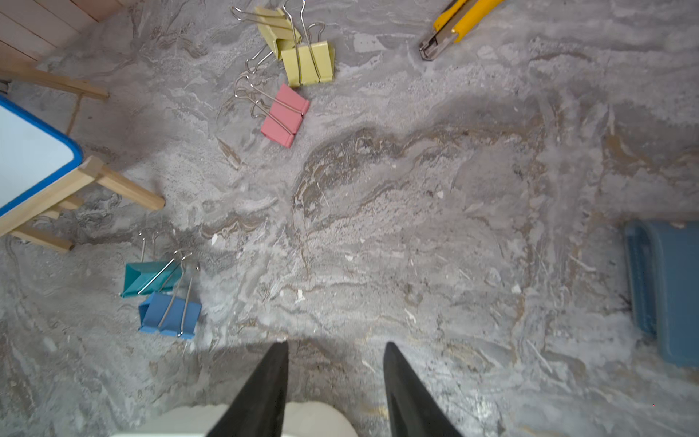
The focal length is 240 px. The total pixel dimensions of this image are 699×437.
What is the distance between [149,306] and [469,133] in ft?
1.070

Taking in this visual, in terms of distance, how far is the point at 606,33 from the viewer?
0.617 feet

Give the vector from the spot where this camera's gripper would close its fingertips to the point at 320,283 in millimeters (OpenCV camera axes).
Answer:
(-16, 9, 138)

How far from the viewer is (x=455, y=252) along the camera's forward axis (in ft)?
0.659

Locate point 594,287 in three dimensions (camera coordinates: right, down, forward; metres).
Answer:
(0.182, 0.047, 0.172)

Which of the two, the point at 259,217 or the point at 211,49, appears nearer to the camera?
the point at 259,217

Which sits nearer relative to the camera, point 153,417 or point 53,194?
point 53,194

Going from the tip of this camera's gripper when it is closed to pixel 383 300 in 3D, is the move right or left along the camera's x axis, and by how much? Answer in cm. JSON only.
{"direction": "right", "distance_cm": 4.1}

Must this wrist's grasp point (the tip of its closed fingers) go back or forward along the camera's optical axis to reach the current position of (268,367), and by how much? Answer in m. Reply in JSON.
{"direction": "back", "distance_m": 0.025}

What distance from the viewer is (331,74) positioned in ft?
0.814

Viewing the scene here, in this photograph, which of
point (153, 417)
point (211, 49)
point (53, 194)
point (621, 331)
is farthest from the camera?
point (211, 49)

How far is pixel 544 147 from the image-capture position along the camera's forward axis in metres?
0.191

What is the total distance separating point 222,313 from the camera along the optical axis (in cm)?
26.2

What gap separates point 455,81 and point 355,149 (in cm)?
10.4

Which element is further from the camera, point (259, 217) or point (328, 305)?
point (259, 217)

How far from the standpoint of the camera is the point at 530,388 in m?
0.175

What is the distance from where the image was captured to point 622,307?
6.53 inches

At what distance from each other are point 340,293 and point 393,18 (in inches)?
10.11

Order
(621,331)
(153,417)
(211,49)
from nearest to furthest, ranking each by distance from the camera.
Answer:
(621,331)
(153,417)
(211,49)

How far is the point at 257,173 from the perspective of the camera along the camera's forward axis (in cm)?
27.1

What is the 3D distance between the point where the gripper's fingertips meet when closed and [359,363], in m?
0.138

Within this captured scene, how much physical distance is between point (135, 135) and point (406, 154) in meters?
0.368

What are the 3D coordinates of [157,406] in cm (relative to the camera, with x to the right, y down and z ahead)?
(-19.9, 20.0, 27.3)

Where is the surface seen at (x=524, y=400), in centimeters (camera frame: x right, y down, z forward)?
(13.6, 12.4, 17.5)

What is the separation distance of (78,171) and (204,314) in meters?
0.174

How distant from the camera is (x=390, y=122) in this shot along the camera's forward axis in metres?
0.231
